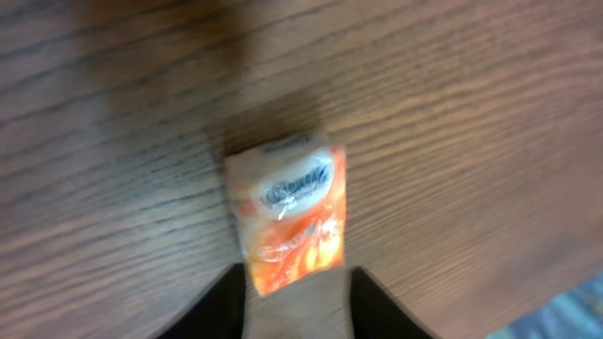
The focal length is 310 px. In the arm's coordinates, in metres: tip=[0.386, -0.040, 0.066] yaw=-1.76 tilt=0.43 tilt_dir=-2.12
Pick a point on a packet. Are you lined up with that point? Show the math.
Packet: pixel (285, 175)
Where the gripper would land: (261, 205)
Error right in the picture: about 0.012 m
Error up in the picture: about 0.010 m
Picture right, in the arm's axes = (cos(yaw), sin(yaw)) = (cos(-1.76), sin(-1.76)) = (-0.188, -0.982)
Picture up, in the arm's axes = (-sin(yaw), cos(yaw)) = (0.982, -0.188)
Move = error right * picture right + error up * picture up = 0.012 * (-0.188, -0.982) + 0.010 * (0.982, -0.188) = (0.008, -0.014) m
New position = tip + move = (0.386, -0.040) + (0.008, -0.014) = (0.394, -0.054) m
Length of the move = sqrt(0.008^2 + (-0.014)^2) = 0.016 m
Lined up (within 0.02 m)? 0.016 < 0.02, so yes
